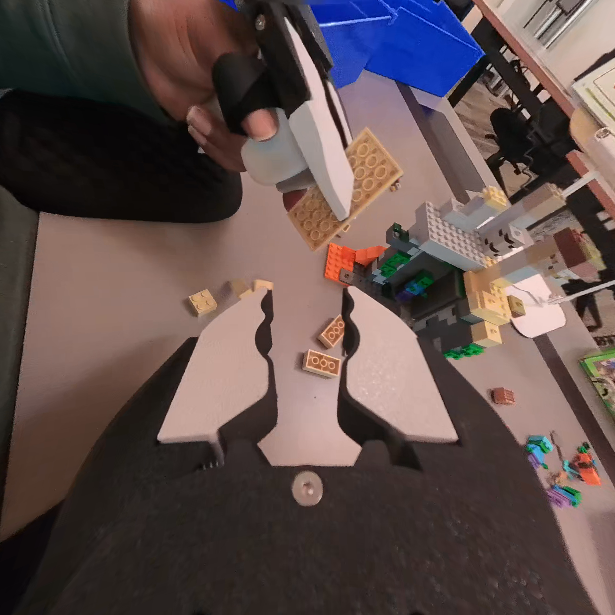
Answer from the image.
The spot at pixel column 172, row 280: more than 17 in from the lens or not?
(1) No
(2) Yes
1

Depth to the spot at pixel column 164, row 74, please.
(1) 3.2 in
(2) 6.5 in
2

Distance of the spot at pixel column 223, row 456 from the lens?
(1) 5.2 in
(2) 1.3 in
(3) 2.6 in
3

